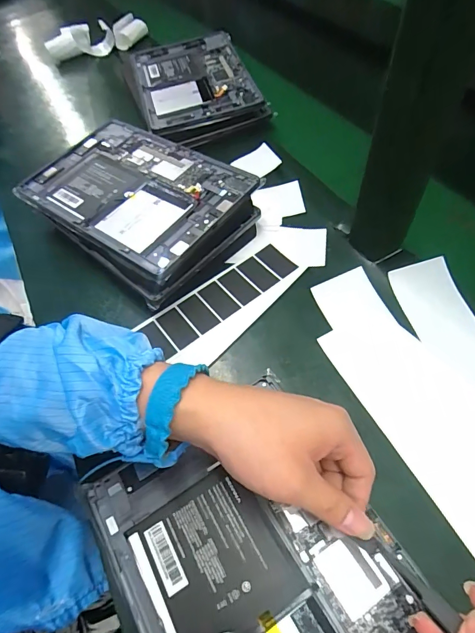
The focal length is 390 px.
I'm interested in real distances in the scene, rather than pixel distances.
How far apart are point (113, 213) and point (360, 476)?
0.36 meters

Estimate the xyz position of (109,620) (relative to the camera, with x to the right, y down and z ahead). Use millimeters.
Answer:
(-98, 233, 296)

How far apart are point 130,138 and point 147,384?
1.310 ft

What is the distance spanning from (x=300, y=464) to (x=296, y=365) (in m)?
0.15

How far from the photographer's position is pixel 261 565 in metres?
0.26

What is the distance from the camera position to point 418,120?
30.6 centimetres

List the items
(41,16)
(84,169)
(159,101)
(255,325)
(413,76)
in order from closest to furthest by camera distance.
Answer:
(413,76) < (255,325) < (84,169) < (159,101) < (41,16)

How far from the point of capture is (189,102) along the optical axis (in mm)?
577

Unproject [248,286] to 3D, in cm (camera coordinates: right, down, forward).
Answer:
(1.2, -3.3, 42.2)

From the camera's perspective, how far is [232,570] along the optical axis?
0.841ft

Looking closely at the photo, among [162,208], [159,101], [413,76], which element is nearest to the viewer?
[413,76]

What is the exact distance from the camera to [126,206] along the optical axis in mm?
434

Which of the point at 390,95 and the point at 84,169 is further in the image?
the point at 84,169

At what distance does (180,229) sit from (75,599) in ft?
1.05

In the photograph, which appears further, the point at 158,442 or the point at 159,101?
the point at 159,101

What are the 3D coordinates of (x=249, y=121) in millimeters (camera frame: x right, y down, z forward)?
(17, -286, 564)

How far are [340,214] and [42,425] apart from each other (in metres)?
0.37

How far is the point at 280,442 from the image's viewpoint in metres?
0.22

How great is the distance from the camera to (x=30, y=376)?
9.68 inches

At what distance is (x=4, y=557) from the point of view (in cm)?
23.1

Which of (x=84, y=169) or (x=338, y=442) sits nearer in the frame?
(x=338, y=442)

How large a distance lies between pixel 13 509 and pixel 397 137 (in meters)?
0.39

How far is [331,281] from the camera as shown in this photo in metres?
0.40
